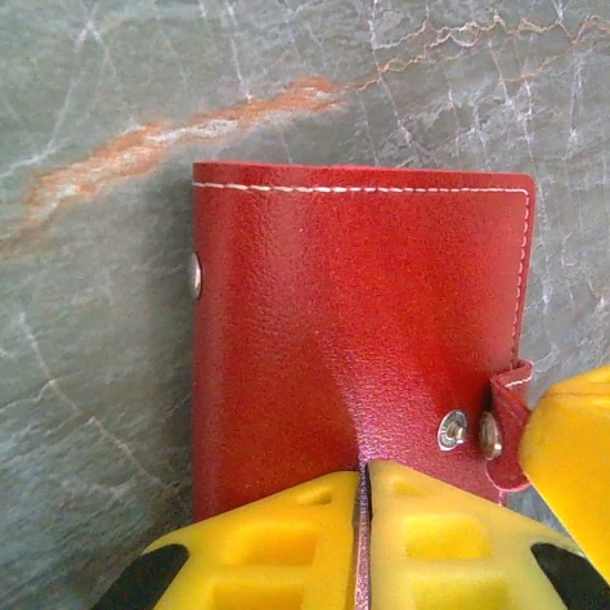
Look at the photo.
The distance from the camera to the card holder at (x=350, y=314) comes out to eight centimetres.
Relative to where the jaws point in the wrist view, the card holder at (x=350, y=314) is three centimetres up.
